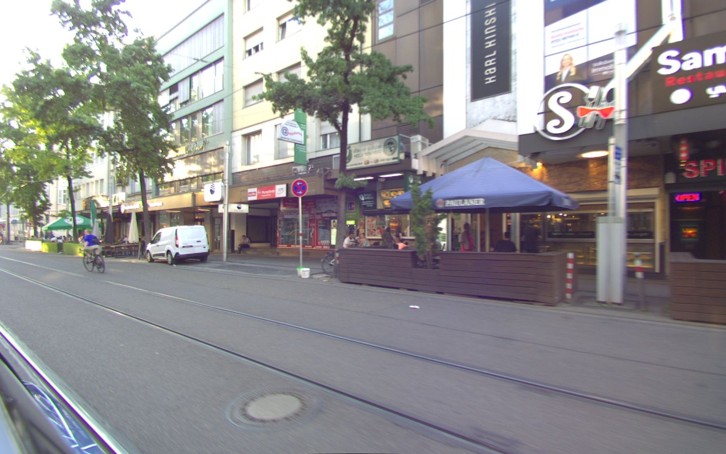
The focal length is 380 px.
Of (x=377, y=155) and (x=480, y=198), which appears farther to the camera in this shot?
(x=377, y=155)

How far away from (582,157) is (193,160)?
24.8 m

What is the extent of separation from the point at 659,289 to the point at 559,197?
3483mm

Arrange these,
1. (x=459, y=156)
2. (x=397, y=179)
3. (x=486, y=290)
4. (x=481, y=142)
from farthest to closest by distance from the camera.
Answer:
(x=397, y=179) → (x=459, y=156) → (x=481, y=142) → (x=486, y=290)

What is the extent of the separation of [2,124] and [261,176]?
3554 cm

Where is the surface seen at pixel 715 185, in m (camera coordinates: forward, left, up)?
(9.81, -9.31, 1.02)

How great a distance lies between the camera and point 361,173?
14.2 meters

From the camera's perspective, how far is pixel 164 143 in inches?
898

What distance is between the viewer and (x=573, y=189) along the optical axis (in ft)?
37.3

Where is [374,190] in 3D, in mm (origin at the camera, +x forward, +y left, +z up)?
(16817, -751, 1523)

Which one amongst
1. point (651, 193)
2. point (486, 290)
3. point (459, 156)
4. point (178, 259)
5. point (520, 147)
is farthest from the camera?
point (178, 259)

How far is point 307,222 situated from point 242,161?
23.9 feet

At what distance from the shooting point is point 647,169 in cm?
1043

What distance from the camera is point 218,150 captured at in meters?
25.0

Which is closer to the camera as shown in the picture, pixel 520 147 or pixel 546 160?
pixel 546 160

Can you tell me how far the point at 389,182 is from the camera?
16.3 meters

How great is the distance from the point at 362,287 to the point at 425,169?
5228 millimetres

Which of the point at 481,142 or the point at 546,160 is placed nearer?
the point at 546,160

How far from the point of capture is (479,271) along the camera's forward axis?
27.5ft

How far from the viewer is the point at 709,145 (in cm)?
901

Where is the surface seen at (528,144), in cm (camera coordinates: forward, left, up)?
(1033, -468, 217)

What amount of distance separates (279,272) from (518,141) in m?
9.55

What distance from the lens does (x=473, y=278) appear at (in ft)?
28.8
